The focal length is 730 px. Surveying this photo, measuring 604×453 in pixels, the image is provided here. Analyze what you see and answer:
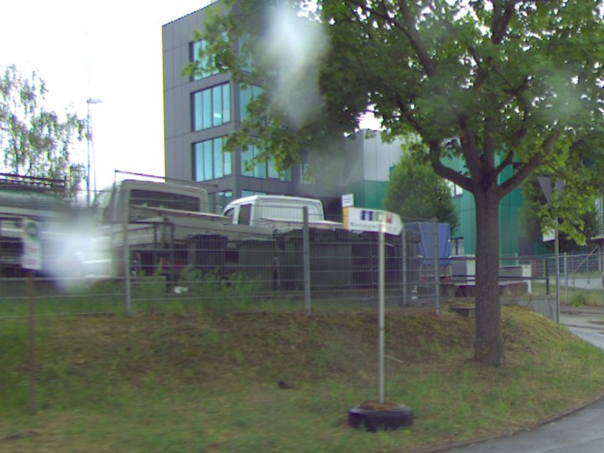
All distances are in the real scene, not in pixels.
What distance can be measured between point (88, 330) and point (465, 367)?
181 inches

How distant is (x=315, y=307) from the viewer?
10.8 m

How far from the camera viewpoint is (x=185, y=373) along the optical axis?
27.1 feet

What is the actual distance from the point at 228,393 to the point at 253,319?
6.73 feet

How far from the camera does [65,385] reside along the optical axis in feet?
24.8

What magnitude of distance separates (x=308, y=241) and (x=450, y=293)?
3159 mm

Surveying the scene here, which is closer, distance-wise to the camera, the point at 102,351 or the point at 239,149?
the point at 102,351

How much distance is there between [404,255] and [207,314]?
4181mm

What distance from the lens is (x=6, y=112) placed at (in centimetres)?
4699

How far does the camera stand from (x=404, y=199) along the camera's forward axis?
41.5 m

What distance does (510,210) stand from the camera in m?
41.4

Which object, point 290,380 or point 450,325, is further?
point 450,325

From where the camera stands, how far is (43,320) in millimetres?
8799

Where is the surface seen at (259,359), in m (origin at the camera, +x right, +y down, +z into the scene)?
(-0.49, 1.54, 8.98)

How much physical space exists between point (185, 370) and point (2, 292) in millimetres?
3419

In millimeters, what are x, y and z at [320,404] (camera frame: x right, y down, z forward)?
(192, 1781, 7589)

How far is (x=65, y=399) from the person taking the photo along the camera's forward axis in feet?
23.7

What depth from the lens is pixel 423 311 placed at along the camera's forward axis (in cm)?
1164

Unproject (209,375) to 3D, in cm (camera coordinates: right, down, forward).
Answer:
(-100, 160, 836)

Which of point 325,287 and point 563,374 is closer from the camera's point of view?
point 563,374

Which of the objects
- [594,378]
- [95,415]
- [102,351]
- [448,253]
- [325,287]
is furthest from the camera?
[448,253]

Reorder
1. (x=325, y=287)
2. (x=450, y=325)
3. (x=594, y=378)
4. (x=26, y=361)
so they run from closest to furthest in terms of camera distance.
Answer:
(x=26, y=361) < (x=594, y=378) < (x=450, y=325) < (x=325, y=287)

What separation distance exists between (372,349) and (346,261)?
293 cm
